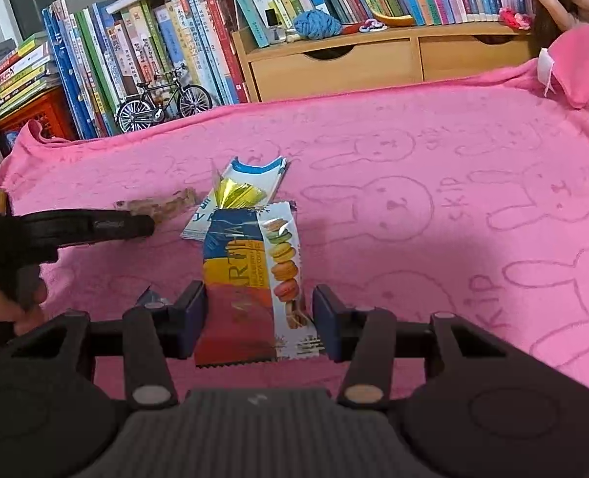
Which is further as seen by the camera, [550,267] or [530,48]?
[530,48]

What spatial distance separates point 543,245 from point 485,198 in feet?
0.208

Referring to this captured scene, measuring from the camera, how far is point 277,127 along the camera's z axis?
0.436 metres

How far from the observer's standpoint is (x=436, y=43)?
1.393 feet

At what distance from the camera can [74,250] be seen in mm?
308

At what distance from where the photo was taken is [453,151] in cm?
30.4

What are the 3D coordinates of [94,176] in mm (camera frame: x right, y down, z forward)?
(-285, -86, 457)

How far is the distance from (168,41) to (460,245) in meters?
0.558

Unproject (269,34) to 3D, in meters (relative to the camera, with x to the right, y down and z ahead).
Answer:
(-0.033, -0.311, 0.491)

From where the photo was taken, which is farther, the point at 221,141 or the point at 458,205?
the point at 221,141

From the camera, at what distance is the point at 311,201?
291mm

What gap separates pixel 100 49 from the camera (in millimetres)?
511

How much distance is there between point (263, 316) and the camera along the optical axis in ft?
0.454

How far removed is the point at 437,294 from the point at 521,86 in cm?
36.3

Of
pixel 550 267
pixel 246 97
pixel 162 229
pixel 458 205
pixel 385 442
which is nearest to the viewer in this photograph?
pixel 385 442

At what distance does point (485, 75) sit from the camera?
402 mm

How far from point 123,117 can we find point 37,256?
0.466 meters

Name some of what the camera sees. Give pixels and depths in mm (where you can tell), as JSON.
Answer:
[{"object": "gold foil", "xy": [239, 195], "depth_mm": 282}, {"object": "colourful macaron wrapper", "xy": [254, 278], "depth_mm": 144}, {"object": "white-and-blue wrapper", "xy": [256, 175]}, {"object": "brown scrap", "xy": [171, 205], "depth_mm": 335}]
